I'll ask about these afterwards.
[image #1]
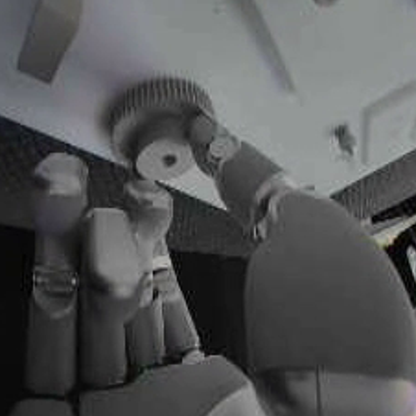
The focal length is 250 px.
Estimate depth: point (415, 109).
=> I'd say 17.5 cm.
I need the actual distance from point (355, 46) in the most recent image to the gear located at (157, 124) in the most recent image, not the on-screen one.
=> Looks like 10.9 cm.
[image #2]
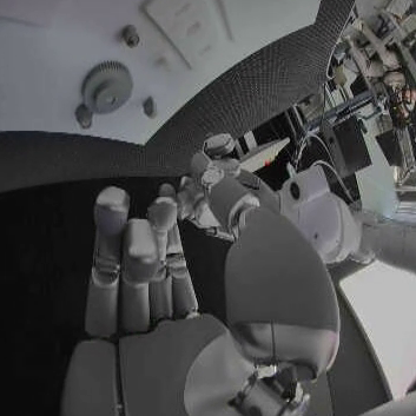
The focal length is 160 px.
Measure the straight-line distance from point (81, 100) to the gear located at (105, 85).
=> Close to 3.9 cm.
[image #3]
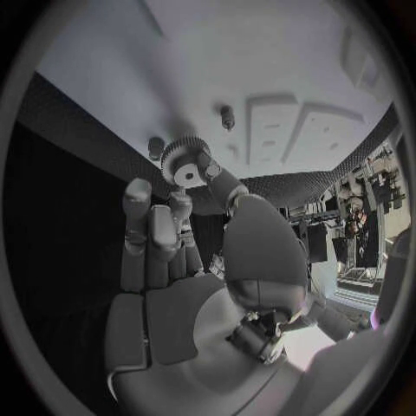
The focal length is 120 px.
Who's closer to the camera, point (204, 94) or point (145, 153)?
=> It's point (204, 94).
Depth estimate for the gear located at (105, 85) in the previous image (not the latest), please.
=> Estimated at 13.2 cm.
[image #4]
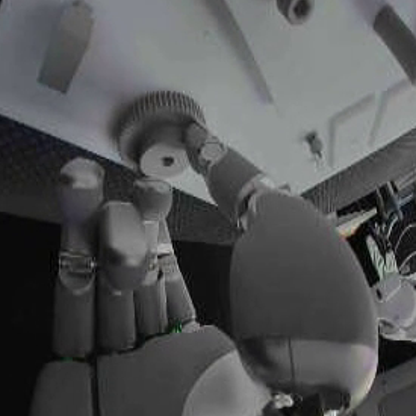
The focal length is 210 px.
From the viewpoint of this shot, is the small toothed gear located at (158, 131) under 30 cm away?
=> yes
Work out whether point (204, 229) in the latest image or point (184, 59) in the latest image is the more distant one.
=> The farther one is point (204, 229) in the latest image.
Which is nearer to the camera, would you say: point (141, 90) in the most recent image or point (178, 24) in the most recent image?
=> Point (178, 24) in the most recent image is the nearer one.
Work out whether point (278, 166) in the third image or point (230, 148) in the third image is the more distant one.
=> My answer is point (278, 166) in the third image.
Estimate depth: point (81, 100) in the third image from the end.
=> Its depth is about 13.7 cm.
